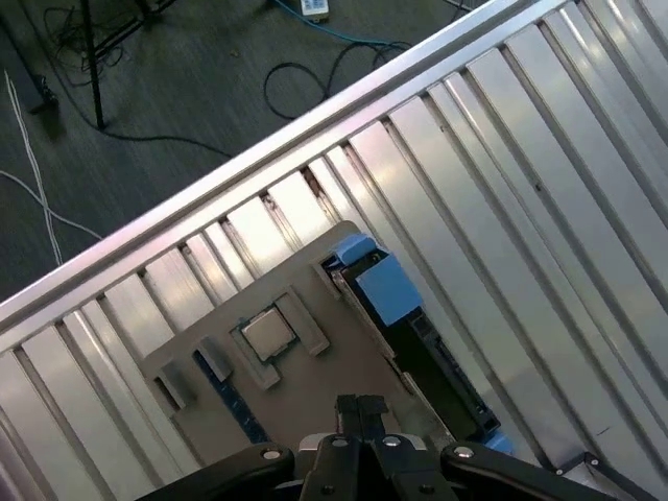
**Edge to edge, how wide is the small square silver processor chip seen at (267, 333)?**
3.1 cm

